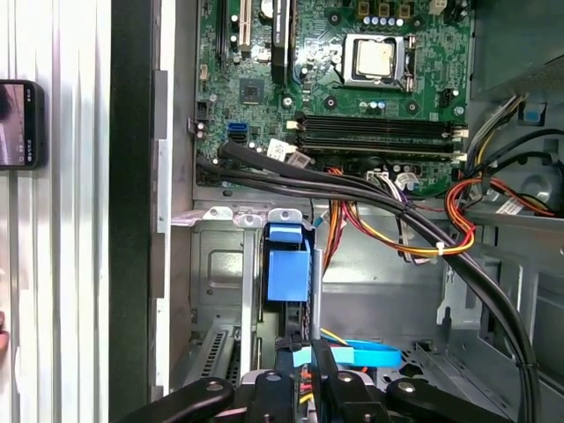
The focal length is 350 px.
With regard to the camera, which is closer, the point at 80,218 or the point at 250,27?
the point at 250,27

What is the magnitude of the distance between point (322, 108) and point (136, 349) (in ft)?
0.794

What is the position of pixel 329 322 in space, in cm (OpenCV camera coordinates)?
(4.6, 10.5, 34.1)

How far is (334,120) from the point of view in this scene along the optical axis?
0.307 m

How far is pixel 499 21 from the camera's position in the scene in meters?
0.287

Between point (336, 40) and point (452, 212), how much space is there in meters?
0.181

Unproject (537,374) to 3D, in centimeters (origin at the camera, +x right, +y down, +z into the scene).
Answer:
(15.4, 9.6, 20.8)

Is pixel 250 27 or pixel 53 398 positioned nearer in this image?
pixel 250 27

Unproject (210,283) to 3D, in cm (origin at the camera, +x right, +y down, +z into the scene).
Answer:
(-6.9, 6.4, 33.2)

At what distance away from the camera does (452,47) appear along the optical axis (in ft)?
1.029

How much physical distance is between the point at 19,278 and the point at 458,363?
41.9 centimetres

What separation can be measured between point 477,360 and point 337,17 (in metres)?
0.320

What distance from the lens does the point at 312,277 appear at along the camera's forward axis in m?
0.191

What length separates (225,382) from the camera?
10.4 centimetres

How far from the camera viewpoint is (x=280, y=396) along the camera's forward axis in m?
0.099

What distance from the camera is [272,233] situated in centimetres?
17.3

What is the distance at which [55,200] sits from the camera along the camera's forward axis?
32.7 cm

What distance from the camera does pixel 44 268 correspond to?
1.085 ft

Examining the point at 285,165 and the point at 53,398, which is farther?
the point at 53,398

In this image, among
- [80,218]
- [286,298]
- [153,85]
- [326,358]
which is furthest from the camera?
[80,218]

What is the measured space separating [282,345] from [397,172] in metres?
0.197

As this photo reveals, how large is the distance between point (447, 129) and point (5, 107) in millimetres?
393

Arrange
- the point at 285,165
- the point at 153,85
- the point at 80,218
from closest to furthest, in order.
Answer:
the point at 153,85 → the point at 285,165 → the point at 80,218
